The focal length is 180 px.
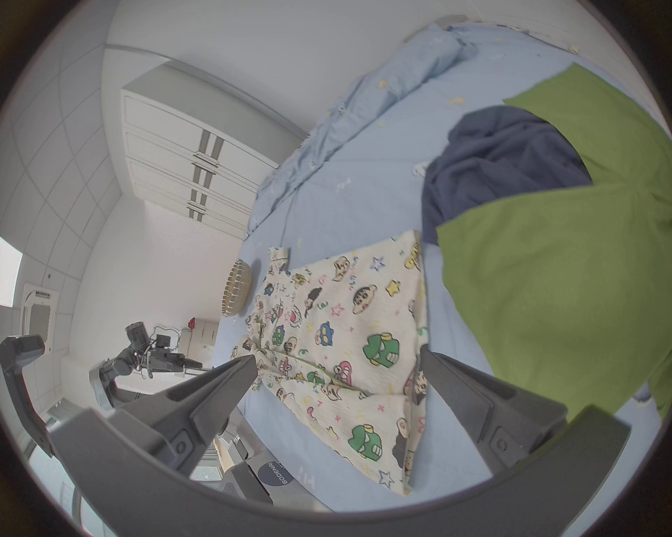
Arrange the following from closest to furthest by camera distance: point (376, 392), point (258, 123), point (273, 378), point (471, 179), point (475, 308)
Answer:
point (475, 308) → point (471, 179) → point (376, 392) → point (273, 378) → point (258, 123)

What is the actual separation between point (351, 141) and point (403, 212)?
0.400 metres

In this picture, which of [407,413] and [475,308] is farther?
[407,413]

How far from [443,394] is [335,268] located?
288mm

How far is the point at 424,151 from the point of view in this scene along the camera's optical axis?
26.8 centimetres

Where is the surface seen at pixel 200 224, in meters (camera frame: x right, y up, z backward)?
(-1.863, 0.619, -2.099)

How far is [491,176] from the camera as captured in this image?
13.3 cm

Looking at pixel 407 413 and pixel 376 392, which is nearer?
pixel 407 413

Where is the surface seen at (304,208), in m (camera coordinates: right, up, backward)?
(-0.102, 0.202, -0.581)

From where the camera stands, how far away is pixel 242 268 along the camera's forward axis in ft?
2.313

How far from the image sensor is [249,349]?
1.543ft

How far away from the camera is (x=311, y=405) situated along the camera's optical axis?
0.245 meters

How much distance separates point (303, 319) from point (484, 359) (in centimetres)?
31.6

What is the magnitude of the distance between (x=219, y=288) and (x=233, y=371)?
123.42 inches

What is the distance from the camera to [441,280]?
191 millimetres

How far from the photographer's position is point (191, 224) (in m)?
2.040

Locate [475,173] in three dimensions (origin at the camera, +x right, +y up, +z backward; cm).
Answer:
(14.8, 10.0, -14.6)

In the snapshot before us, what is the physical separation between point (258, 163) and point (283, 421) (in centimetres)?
158.1

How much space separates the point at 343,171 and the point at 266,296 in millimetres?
428

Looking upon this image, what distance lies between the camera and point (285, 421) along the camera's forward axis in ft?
0.972

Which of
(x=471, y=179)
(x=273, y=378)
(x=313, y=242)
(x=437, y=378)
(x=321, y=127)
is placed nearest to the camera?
(x=437, y=378)

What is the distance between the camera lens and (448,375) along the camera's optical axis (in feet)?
0.208

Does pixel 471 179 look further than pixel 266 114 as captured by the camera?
No
